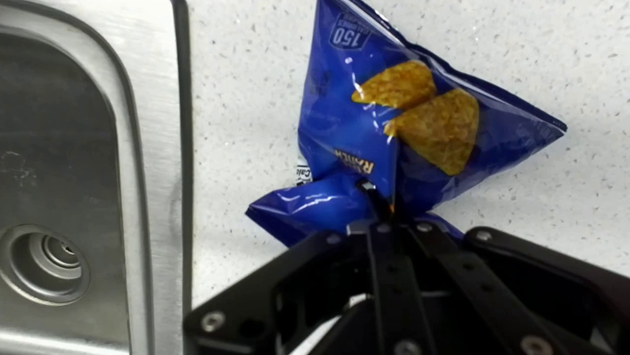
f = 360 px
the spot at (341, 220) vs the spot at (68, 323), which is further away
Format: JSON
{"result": "spot at (68, 323)"}
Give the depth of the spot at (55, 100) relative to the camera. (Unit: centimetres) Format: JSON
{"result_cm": 34.7}
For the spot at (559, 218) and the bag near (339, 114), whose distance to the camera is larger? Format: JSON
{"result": "spot at (559, 218)"}
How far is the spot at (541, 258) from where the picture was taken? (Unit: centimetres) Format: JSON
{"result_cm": 10.7}
